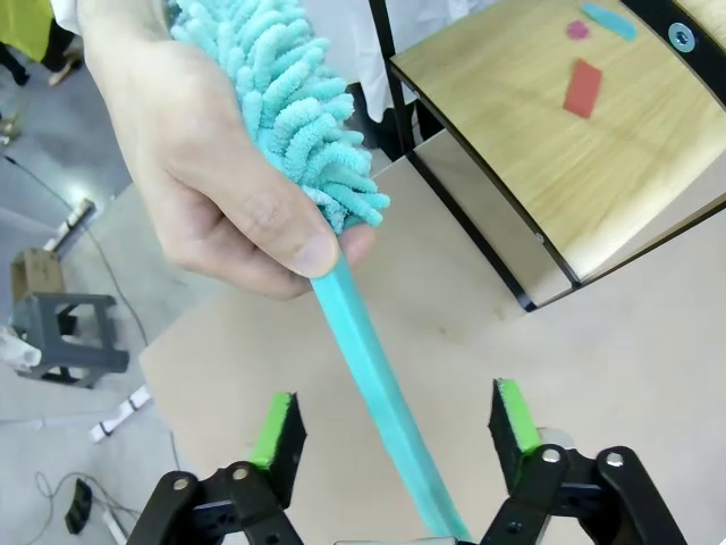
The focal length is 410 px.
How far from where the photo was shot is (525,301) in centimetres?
37.6

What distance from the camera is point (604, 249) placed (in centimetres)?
21.9

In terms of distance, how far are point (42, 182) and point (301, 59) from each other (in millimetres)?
2595

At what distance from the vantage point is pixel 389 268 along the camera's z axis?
1.338 ft

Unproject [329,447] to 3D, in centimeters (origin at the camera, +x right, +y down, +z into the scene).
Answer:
(-3.8, 16.8, 38.8)

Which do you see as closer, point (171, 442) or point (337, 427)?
point (337, 427)

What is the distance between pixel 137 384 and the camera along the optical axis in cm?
142.0

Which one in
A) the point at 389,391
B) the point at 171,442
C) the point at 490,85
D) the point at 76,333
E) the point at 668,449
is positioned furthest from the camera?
the point at 76,333

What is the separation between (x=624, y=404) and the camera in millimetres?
340

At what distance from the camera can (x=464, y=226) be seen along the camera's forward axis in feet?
1.306

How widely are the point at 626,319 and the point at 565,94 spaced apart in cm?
23.6

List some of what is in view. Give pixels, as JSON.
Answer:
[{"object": "teal duster", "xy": [369, 363]}]

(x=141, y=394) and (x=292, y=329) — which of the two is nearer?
(x=292, y=329)

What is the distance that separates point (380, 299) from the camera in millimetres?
404

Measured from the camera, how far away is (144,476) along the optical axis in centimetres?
135.9

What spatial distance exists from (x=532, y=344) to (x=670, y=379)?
163 mm

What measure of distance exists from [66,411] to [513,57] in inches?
82.09

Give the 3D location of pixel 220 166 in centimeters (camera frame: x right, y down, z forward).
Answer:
(-4.3, -3.3, 11.2)
